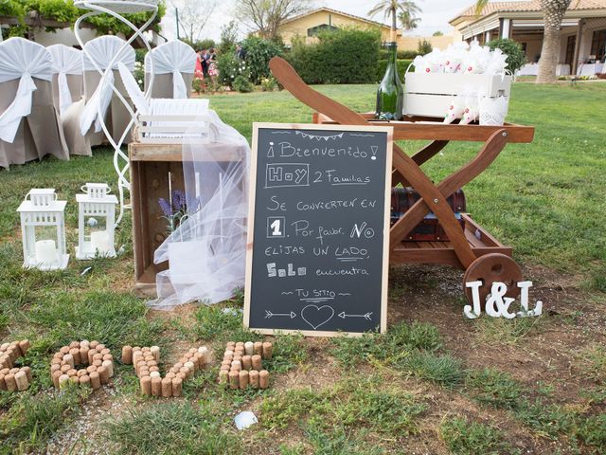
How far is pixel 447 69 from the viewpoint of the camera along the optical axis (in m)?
3.09

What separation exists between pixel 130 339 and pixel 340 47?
21.7 m

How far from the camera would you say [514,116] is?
11.8 metres

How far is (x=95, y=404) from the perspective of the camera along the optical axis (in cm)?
228

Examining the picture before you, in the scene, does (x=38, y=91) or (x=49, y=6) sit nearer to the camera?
(x=38, y=91)

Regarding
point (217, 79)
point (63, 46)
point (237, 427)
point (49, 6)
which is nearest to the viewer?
point (237, 427)

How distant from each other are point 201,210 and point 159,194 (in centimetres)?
54

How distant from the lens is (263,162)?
9.29 ft

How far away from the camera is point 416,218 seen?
119 inches

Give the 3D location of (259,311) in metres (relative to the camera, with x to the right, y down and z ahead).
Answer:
(-0.22, 0.42, 2.80)

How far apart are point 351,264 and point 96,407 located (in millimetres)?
1330

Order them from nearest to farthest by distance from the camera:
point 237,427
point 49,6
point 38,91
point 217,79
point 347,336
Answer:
point 237,427 < point 347,336 < point 38,91 < point 49,6 < point 217,79

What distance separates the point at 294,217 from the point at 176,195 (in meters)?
0.90

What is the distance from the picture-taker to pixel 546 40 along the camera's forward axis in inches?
778

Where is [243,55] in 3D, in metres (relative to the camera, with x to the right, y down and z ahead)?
(-2.17, -6.31, 20.56)

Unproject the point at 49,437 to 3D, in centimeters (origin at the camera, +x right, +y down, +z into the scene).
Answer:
(-94, 78, 207)

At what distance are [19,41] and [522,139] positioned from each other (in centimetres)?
568

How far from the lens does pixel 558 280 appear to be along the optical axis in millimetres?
3621

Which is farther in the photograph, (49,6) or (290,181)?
(49,6)

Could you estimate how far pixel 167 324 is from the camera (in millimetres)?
2943

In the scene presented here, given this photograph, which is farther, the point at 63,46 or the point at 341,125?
the point at 63,46

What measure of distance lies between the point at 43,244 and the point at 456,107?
269 cm

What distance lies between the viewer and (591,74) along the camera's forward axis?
1075 inches
